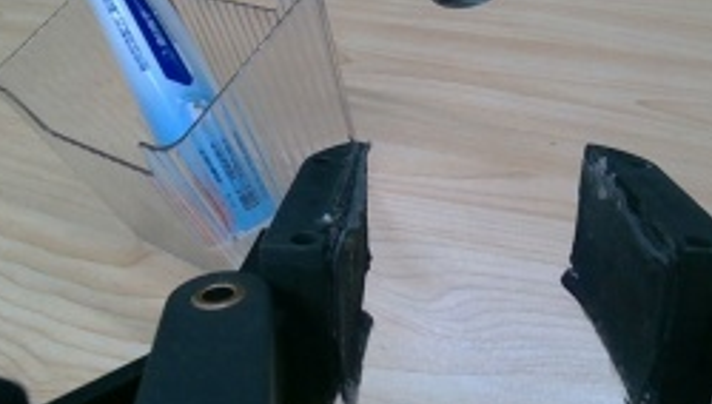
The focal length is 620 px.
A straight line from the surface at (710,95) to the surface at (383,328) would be 20 cm long.
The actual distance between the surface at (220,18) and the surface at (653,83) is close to 22 cm.
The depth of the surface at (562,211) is 28 cm.
